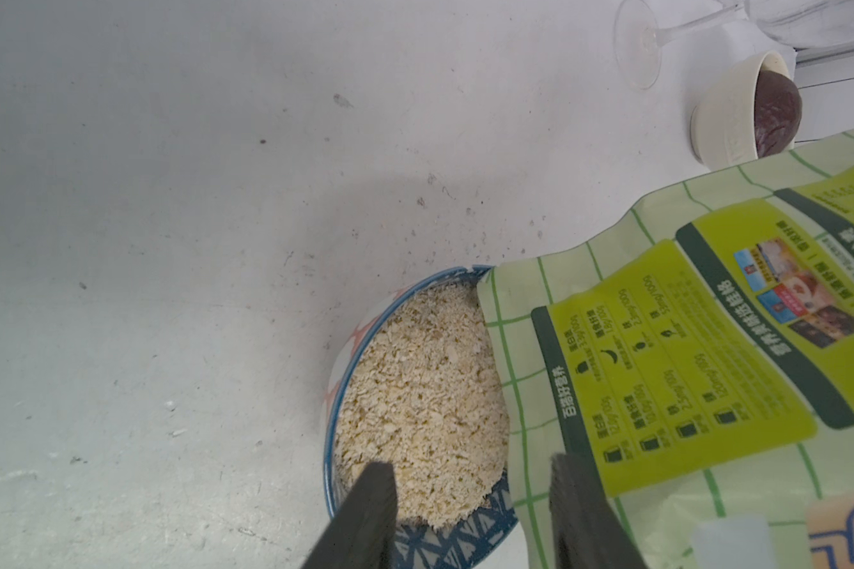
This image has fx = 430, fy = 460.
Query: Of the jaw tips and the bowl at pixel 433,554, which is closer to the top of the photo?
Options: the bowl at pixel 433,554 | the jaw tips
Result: the jaw tips
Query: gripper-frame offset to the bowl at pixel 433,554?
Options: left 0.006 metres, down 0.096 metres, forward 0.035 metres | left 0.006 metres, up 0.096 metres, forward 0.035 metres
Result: left 0.006 metres, down 0.096 metres, forward 0.035 metres
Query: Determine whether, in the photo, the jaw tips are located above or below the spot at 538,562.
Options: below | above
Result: above
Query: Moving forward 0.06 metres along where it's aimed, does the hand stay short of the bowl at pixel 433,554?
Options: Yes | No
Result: No
